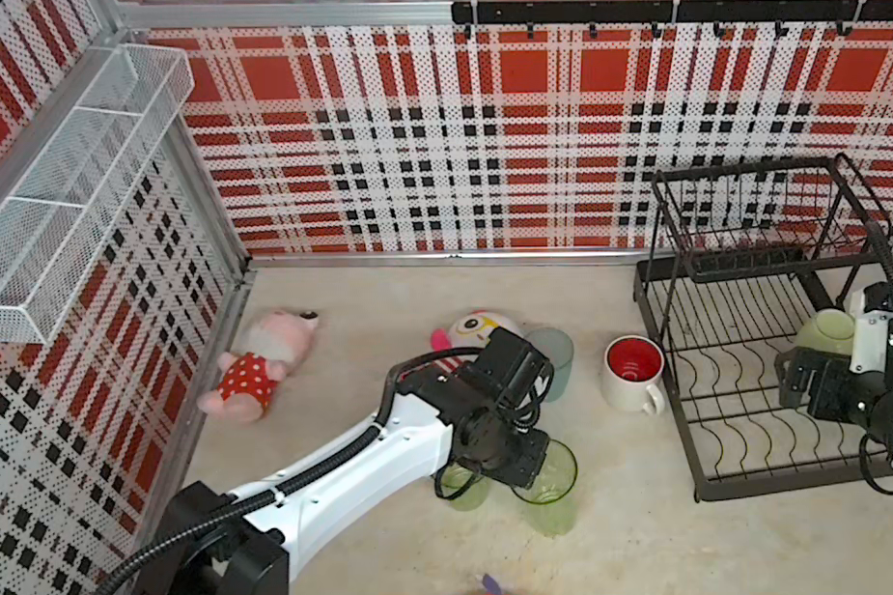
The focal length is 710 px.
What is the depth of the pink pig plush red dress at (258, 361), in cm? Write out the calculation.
Edge pixels: (222, 413), (293, 309)
True size ≈ 18.4 cm
Size in pixels = √((293 − 222)² + (413 − 309)²) = 126 px
Depth = focal length × true size / size in pixels = 710 × 18.4 / 126 = 103.7 cm
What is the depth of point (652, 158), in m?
1.14
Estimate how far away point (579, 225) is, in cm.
127.1
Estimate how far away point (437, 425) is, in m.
0.58
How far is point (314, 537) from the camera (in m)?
0.48
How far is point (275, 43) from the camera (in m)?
0.96
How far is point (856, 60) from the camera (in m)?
1.00
